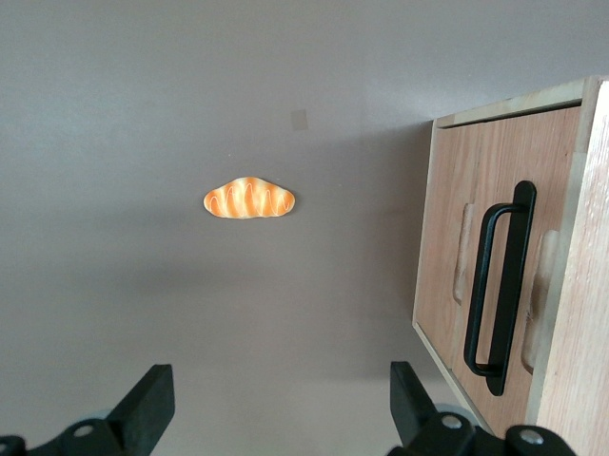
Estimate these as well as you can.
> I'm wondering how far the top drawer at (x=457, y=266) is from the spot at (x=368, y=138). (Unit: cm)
It's about 23.5 cm.
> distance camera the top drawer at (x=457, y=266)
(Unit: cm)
It's about 45.8 cm away.
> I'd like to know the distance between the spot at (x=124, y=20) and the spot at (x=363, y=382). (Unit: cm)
It's about 68.8 cm.
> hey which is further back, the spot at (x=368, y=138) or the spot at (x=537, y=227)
It's the spot at (x=368, y=138).
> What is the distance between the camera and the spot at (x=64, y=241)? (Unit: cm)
Roughly 59.7 cm from the viewpoint.
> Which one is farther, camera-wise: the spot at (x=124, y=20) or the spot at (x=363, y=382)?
The spot at (x=363, y=382), it's more distant.
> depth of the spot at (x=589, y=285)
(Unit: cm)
Roughly 26.9 cm from the viewpoint.
